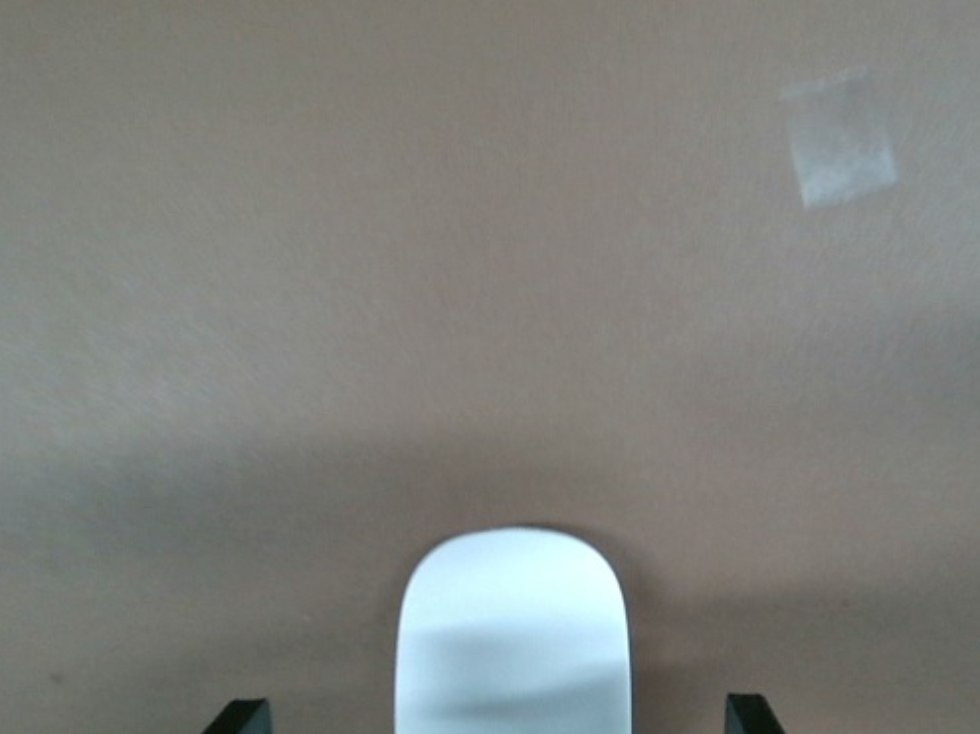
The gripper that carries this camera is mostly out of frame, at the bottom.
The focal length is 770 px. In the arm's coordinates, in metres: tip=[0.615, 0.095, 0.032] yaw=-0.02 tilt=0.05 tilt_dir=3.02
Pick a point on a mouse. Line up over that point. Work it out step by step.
Mouse: pixel (511, 707)
Spot straight below the gripper: (517, 651)
Offset right in the image: about -0.002 m
Offset up in the image: about -0.014 m
Image right, in the arm's axes = (cos(yaw), sin(yaw)) = (cos(-0.02), sin(-0.02)) = (1.000, -0.020)
Image up, in the arm's axes = (-sin(yaw), cos(yaw)) = (0.020, 1.000)
Move = offset right * image right + offset up * image up = -0.002 * (1.000, -0.020) + (-0.014) * (0.020, 1.000) = (-0.002, -0.014) m
Goal = tip + move = (0.615, 0.095) + (-0.002, -0.014) = (0.613, 0.081) m
Length of the move = sqrt((-0.002)^2 + (-0.014)^2) = 0.014 m
Lined up to begin with (within 0.02 m)? 0.014 < 0.02, so yes
